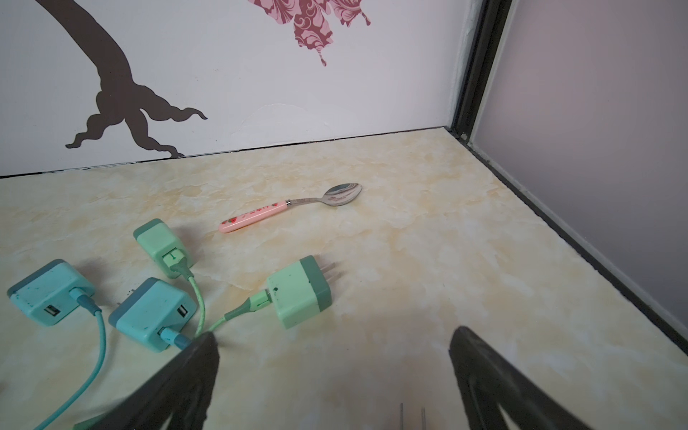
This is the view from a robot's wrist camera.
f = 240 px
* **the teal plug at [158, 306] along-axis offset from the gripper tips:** 0.075 metres
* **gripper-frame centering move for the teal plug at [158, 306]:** left: 0.142 metres, then down: 0.065 metres
